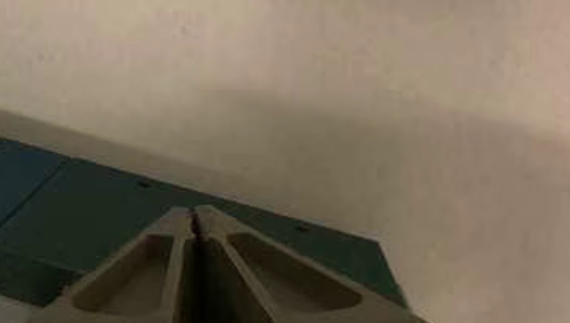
**From where the camera sits, does pixel (214, 266) lie nearer than pixel (374, 178)?
A) Yes B) No**
A)

**How far from pixel (473, 31) is pixel (470, 171)?
A) 28 mm B) 43 mm**
B)

**What is the distance between the camera and pixel (473, 31)?
A) 103 mm B) 434 mm C) 212 mm**
C)

**Depth reading at pixel (125, 40)?
A) 107 mm B) 55 mm C) 208 mm**
C)

**Given 400 mm, is pixel (31, 119) nearer the camera than that?
A) No B) Yes**
B)

**Between pixel (374, 178) and pixel (107, 18), how far is it?
A) 98 mm B) 60 mm C) 37 mm**
A)

**distance camera pixel (470, 171)
A) 56 mm B) 89 mm C) 141 mm D) 223 mm**
D)

